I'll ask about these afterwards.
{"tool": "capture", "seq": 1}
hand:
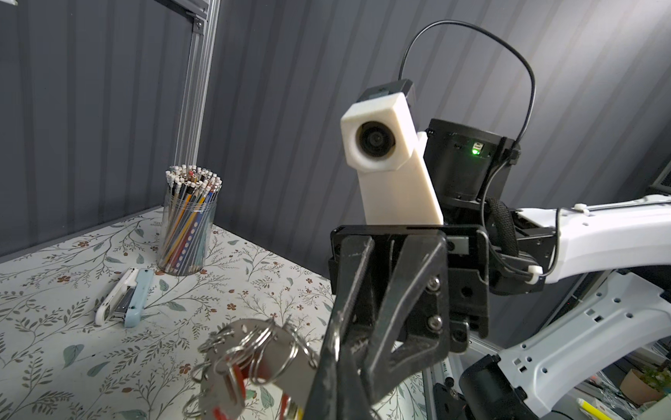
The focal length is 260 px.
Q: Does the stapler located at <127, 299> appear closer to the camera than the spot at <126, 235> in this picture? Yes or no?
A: yes
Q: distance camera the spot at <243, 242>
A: approx. 67 centimetres
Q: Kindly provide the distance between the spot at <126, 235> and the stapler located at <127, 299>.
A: approx. 20 centimetres
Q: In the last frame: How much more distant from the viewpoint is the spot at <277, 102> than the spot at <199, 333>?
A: approx. 22 centimetres
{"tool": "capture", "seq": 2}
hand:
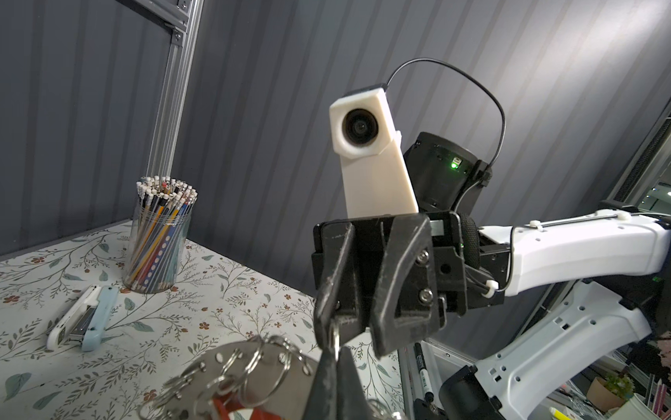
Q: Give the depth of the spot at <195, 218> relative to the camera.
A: approx. 71 centimetres
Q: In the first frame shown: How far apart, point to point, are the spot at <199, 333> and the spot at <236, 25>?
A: approx. 61 centimetres
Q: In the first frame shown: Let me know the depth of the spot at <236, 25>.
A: approx. 61 centimetres
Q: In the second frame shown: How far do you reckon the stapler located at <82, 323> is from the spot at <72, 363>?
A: approx. 5 centimetres
